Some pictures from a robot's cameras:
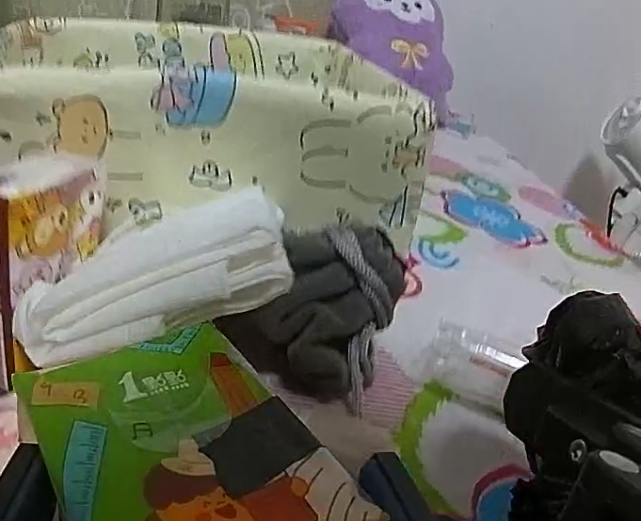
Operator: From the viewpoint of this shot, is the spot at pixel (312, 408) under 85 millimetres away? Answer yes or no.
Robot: no
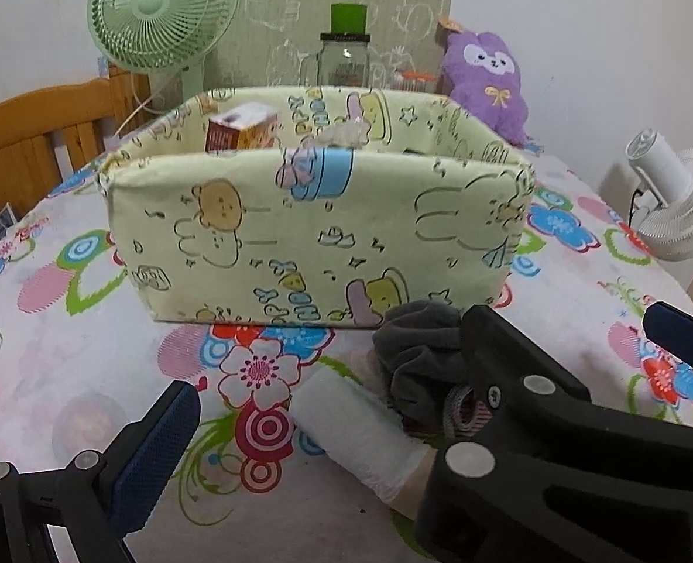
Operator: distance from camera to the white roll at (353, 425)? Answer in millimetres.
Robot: Maybe 133 millimetres.
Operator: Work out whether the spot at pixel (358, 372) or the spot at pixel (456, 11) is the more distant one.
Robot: I think the spot at pixel (456, 11).
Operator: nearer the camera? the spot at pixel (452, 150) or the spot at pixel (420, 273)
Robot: It's the spot at pixel (420, 273).
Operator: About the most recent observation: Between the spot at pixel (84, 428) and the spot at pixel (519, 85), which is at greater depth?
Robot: The spot at pixel (519, 85) is farther.
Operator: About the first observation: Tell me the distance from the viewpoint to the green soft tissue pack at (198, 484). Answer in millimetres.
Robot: It's roughly 98 millimetres from the lens.
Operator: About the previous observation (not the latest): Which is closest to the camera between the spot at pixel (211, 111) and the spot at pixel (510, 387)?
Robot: That would be the spot at pixel (510, 387).
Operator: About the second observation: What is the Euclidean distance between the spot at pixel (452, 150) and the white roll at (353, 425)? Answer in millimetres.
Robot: 179 millimetres or so.
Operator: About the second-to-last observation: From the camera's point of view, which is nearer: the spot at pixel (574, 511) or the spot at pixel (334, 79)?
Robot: The spot at pixel (574, 511) is closer.
